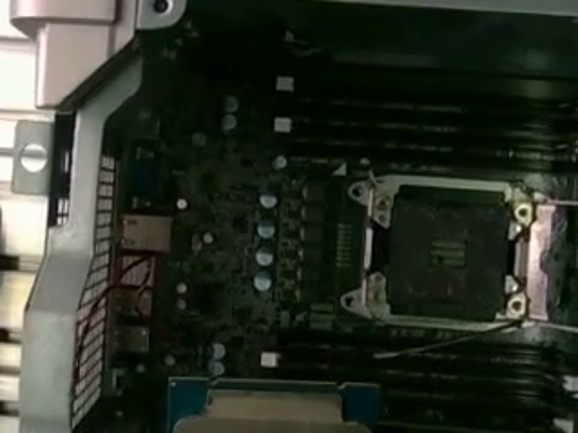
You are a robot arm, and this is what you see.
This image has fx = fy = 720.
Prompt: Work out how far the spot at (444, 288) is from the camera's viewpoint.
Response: 15 inches

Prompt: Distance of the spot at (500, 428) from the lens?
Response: 15 inches

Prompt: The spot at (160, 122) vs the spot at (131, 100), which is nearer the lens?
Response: the spot at (131, 100)

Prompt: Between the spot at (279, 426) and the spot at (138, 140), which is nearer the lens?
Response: the spot at (279, 426)

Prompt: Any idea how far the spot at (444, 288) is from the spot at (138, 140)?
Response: 7 inches

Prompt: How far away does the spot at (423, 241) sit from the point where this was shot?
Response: 14 inches

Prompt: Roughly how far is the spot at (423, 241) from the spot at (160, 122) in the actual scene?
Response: 6 inches

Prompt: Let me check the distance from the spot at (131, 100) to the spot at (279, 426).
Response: 5 inches

